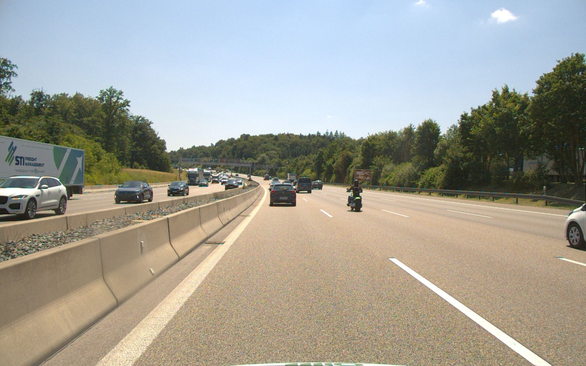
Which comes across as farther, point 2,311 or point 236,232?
point 236,232

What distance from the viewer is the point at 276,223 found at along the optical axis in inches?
719

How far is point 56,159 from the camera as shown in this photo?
36.5 metres

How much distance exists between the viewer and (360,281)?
775cm

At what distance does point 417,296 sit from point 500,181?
5370 centimetres

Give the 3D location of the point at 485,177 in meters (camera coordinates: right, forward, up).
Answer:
(23.07, 60.47, 0.28)

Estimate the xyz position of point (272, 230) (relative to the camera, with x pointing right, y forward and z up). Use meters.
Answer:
(-0.81, 15.59, -1.51)

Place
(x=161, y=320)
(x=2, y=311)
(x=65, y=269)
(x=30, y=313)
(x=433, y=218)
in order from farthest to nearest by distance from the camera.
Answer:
(x=433, y=218)
(x=161, y=320)
(x=65, y=269)
(x=30, y=313)
(x=2, y=311)

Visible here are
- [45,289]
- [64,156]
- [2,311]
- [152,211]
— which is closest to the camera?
[2,311]

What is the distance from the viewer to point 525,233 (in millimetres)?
14604

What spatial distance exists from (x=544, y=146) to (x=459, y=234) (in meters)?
39.4

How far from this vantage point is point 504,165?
5595 centimetres

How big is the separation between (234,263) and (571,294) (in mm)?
5513

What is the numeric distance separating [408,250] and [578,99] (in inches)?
1491

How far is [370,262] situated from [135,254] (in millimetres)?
4395

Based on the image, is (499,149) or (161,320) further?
(499,149)

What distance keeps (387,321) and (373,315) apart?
9.4 inches

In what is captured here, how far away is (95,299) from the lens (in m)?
5.41

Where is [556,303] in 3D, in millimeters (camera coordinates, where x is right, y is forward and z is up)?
(3310, 6310, -1514)

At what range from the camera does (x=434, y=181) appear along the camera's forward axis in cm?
7046

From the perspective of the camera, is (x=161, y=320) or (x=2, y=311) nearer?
(x=2, y=311)

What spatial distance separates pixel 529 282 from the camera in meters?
7.55

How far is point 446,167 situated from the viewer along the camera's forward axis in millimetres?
65832
